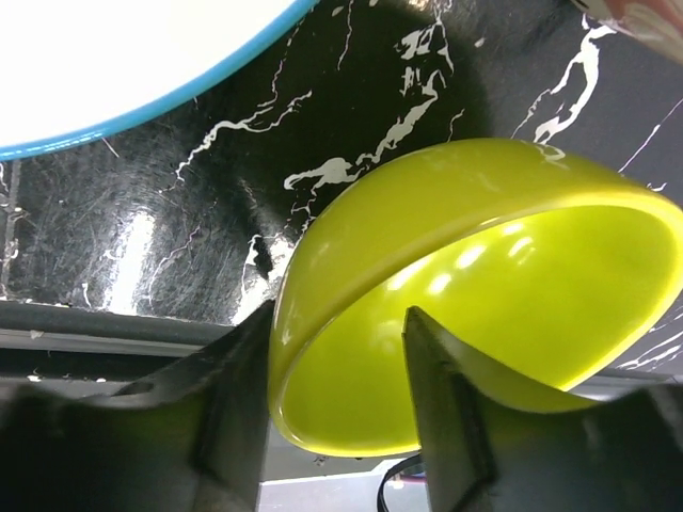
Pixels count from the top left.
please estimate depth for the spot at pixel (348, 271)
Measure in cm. 8.1 cm.
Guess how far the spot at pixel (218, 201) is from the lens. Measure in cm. 12.3 cm.
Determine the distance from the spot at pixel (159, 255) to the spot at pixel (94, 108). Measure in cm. 6.2 cm.
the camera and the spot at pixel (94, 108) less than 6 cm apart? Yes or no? No.
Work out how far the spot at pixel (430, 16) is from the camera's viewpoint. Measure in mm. 101 mm.
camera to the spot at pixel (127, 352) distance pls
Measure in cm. 16.5 cm.
